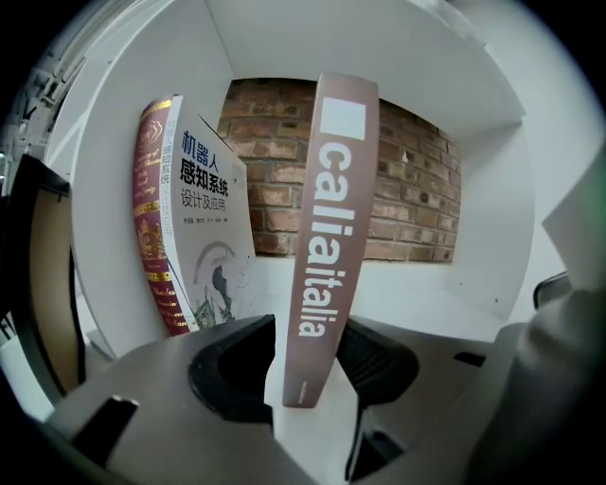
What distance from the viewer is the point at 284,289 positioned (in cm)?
29.1

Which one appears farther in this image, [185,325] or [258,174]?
[258,174]

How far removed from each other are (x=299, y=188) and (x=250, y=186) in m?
0.121

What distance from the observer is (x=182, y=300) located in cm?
8.7

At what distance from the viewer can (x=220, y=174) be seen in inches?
6.00

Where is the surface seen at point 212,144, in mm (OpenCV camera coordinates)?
(-104, -113, 127)

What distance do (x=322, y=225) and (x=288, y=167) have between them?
32.1 centimetres

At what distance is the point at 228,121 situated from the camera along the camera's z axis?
0.285 m

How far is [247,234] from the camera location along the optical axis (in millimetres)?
246

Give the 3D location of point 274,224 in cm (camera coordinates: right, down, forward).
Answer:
(-7.4, -4.7, 34.6)

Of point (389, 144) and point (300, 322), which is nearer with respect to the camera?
point (300, 322)

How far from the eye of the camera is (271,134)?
0.304m

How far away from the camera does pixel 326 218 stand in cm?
6.0

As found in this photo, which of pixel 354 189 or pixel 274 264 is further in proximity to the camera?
pixel 274 264

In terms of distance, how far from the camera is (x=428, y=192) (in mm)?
364

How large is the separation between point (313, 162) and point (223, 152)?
171 millimetres

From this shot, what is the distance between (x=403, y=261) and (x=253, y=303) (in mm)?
439

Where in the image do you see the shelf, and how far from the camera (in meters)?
(432, 303), 0.291 meters
